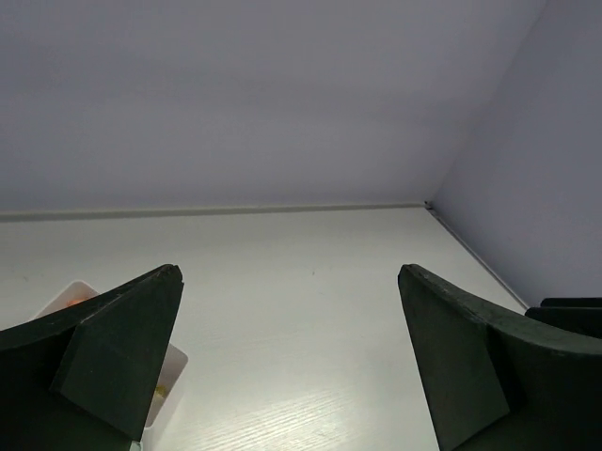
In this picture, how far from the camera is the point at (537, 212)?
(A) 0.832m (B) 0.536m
A
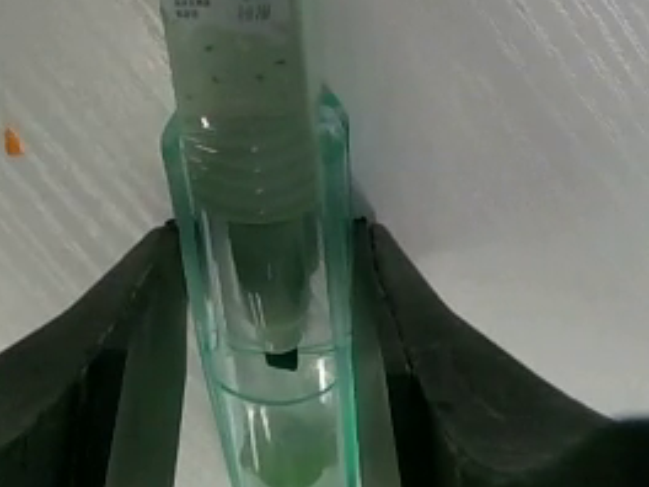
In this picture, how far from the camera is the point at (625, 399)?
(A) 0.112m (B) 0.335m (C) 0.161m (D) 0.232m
C
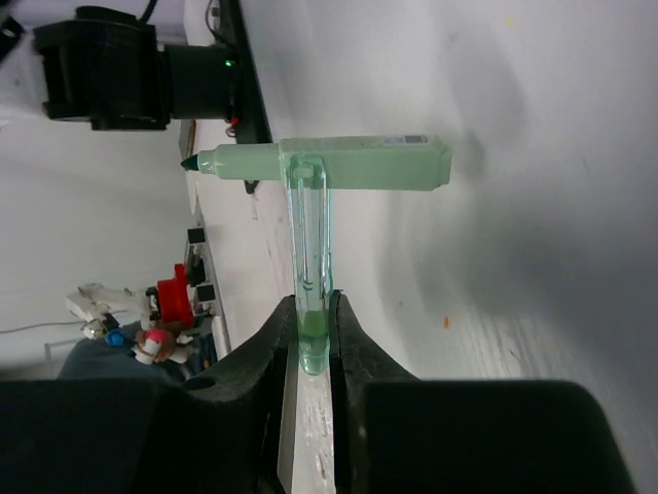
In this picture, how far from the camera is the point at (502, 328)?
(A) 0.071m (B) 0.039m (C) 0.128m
C
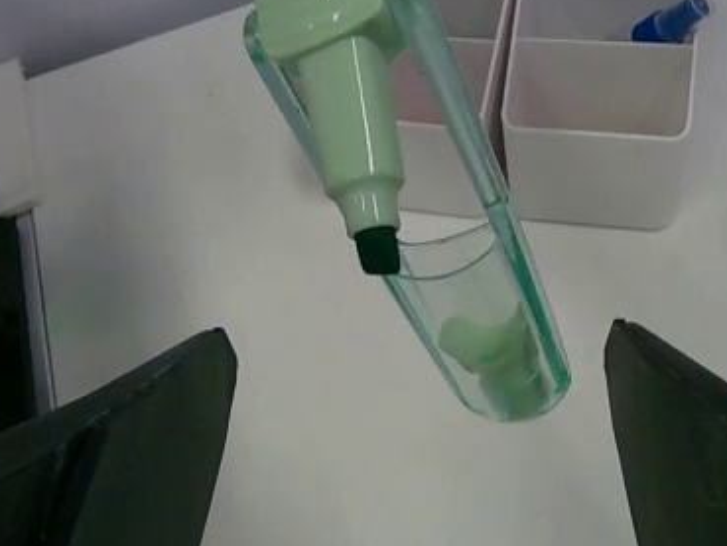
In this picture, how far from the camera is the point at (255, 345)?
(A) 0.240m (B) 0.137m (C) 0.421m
C
